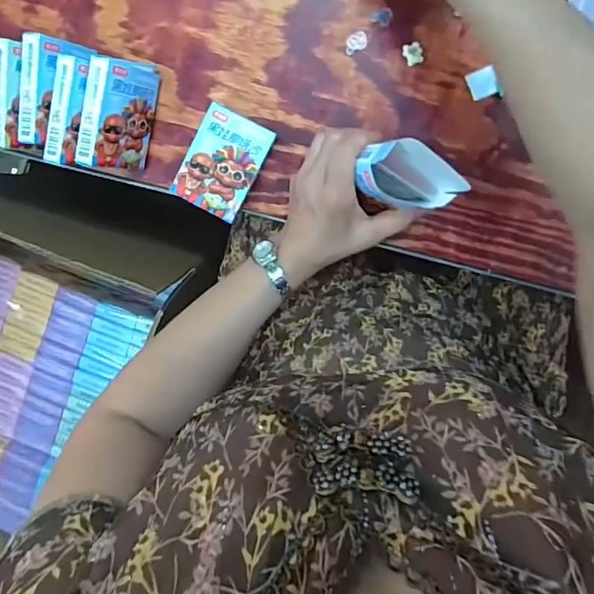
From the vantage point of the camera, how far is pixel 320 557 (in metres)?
0.233

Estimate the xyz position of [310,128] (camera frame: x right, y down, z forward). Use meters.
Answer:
(0.012, -0.157, 0.444)

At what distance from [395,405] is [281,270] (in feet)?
0.549

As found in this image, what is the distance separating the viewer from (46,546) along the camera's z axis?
0.275 metres

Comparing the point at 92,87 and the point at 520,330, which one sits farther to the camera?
the point at 520,330

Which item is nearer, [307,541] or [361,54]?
[307,541]

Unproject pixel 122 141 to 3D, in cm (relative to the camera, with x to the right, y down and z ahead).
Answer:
(-15.5, -13.9, 41.6)

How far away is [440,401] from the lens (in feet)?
0.953

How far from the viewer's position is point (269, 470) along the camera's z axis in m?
0.266

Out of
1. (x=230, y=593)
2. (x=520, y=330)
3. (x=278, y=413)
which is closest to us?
(x=230, y=593)

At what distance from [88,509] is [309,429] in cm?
13.5

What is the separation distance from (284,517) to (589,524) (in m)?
0.129

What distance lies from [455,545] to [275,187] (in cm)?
32.4

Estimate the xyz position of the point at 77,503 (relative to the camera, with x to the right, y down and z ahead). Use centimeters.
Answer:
(-12.8, 11.6, 30.0)

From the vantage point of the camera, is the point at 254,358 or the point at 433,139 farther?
the point at 254,358

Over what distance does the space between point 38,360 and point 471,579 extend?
2.387 feet

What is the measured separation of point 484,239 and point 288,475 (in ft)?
1.035

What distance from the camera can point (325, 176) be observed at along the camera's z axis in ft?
1.280

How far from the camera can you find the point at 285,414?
288mm

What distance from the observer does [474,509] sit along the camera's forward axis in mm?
244

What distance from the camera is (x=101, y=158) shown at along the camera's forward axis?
0.405 m

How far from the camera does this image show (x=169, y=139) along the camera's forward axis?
18.20 inches

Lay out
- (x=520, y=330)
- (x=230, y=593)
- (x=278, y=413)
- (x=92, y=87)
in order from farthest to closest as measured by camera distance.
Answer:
(x=520, y=330), (x=92, y=87), (x=278, y=413), (x=230, y=593)
